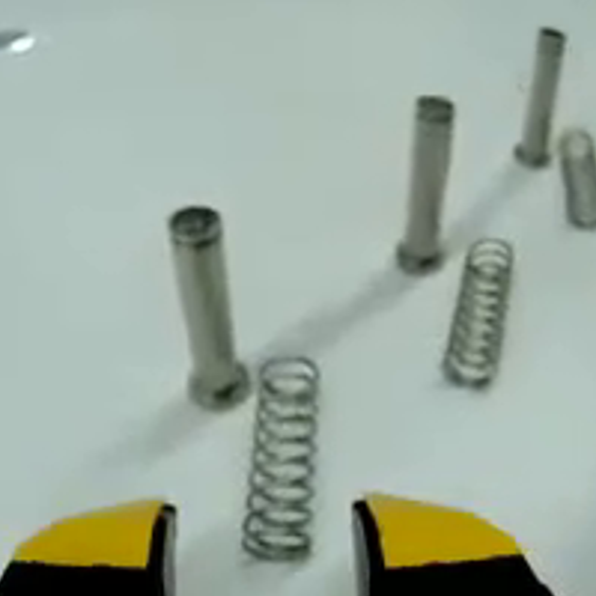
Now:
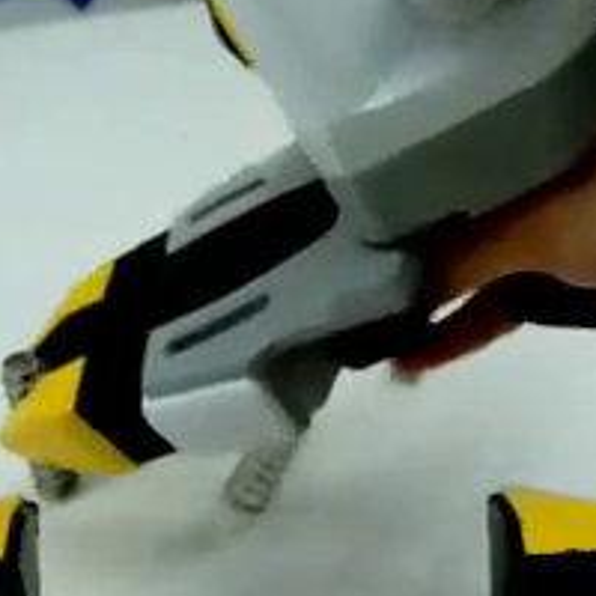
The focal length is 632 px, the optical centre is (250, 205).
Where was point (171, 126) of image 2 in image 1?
out of view
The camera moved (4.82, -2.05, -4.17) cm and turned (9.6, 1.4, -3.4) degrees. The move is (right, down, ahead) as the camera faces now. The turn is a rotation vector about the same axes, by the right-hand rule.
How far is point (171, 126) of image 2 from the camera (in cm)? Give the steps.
In image 1: out of view, so can't triangulate
Estimated depth ≈ 54.5 cm
